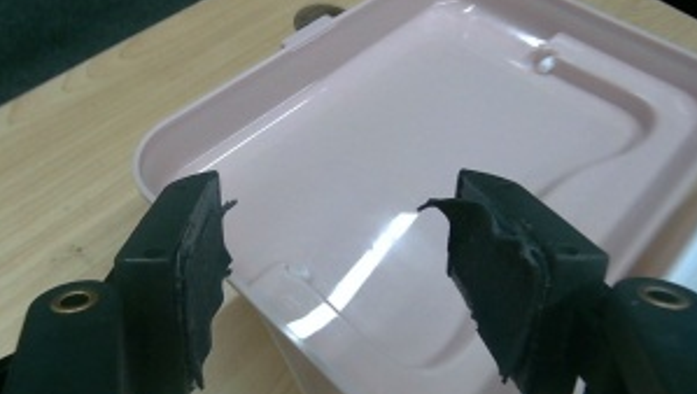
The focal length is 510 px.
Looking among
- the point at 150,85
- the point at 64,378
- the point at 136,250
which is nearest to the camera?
the point at 64,378

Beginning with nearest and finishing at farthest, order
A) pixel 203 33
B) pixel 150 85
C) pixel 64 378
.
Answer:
pixel 64 378, pixel 150 85, pixel 203 33

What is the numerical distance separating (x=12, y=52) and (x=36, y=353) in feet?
4.743

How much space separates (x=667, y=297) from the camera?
2.88 inches

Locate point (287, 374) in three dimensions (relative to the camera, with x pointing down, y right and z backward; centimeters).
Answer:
(9.0, -3.1, -25.0)

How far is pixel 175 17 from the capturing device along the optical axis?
391 millimetres

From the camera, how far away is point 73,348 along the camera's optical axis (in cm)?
5.9

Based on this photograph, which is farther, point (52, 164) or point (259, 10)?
point (259, 10)

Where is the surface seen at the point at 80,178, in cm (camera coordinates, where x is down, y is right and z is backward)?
(-1.2, -16.5, -29.8)

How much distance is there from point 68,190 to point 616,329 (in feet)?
0.994

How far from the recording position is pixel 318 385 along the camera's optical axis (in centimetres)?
24.8

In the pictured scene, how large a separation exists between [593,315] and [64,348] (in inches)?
2.92

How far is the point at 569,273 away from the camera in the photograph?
77mm

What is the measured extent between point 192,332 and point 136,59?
332 mm

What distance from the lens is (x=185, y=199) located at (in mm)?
94

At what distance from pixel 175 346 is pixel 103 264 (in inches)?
8.69

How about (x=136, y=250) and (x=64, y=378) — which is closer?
(x=64, y=378)

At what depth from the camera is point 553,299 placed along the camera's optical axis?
0.078 m

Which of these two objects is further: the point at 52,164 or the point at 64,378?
the point at 52,164

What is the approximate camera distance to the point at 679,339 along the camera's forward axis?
6.4cm

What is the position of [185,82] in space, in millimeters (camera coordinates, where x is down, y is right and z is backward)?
(-81, -116, -354)

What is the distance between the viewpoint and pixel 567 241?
0.265 feet
